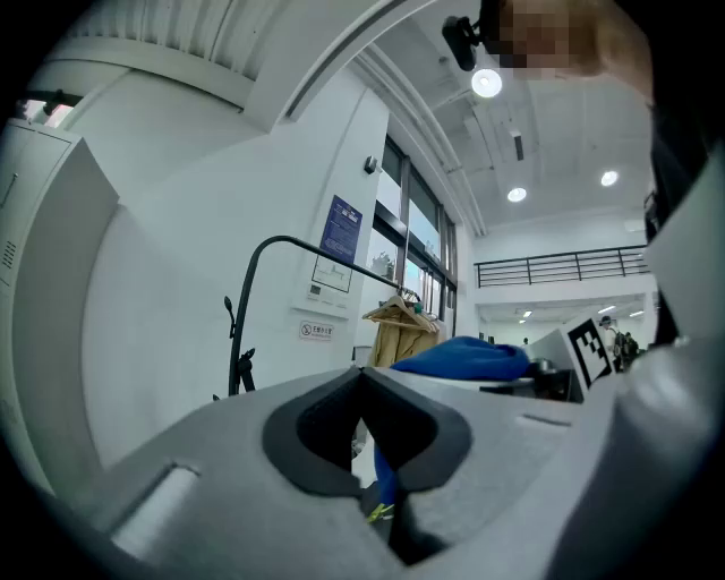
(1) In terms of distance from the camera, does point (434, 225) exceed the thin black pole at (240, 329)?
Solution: yep
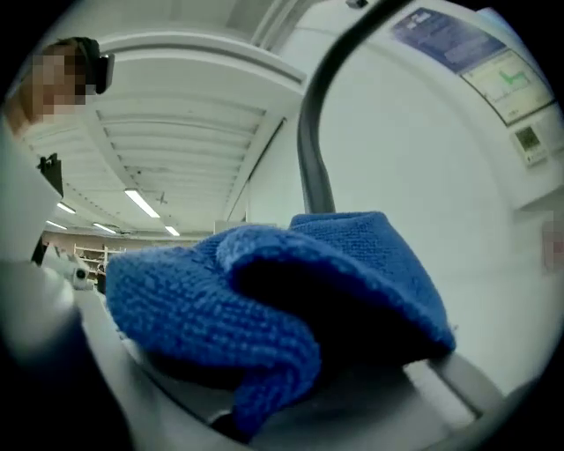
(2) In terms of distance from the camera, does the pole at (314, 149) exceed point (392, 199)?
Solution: nope
